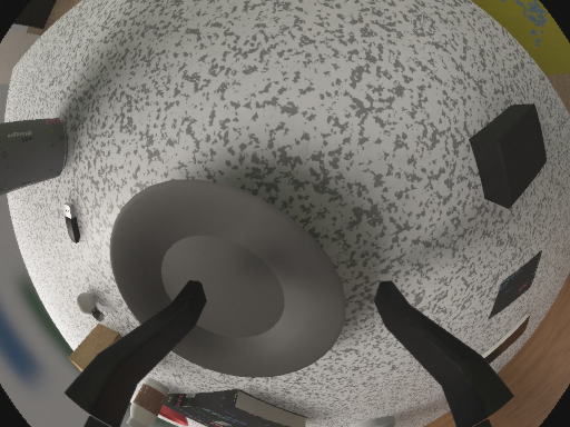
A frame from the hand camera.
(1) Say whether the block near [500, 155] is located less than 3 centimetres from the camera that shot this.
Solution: No.
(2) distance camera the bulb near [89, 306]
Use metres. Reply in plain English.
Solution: From the lens, the bulb near [89, 306] is about 0.132 metres away.
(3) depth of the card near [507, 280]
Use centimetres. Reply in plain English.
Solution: The distance between the lens and the card near [507, 280] is 10.3 centimetres.
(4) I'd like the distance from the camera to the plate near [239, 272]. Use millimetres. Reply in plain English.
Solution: From the viewpoint of this photo, the plate near [239, 272] is 108 millimetres away.
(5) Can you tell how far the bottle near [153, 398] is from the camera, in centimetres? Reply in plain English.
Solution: The range from the camera to the bottle near [153, 398] is 16.8 centimetres.
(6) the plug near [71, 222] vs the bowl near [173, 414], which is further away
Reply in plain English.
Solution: Between the plug near [71, 222] and the bowl near [173, 414], the more distant from the lens is the bowl.
